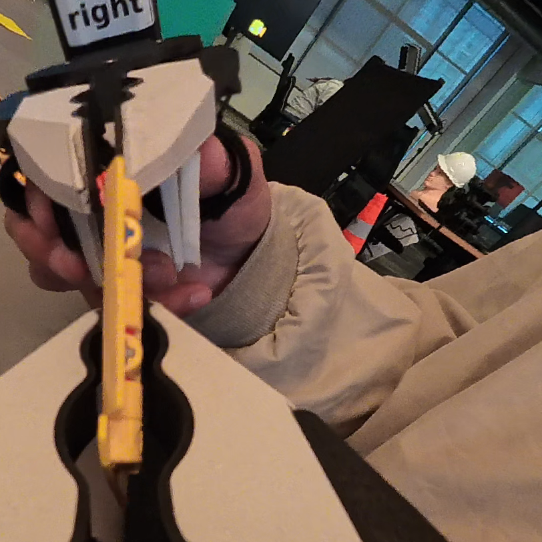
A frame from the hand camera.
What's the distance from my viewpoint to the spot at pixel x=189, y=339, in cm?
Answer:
The depth is 11.4 centimetres.
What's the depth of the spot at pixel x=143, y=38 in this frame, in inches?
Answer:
It's about 9.8 inches away.
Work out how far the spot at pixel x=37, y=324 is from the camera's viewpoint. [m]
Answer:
Approximately 0.287 metres.
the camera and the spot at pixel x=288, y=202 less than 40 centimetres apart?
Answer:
yes
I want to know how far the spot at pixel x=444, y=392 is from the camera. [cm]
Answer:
Looks like 33.8 centimetres.
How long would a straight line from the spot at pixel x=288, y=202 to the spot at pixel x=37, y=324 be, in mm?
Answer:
The distance is about 161 millimetres.
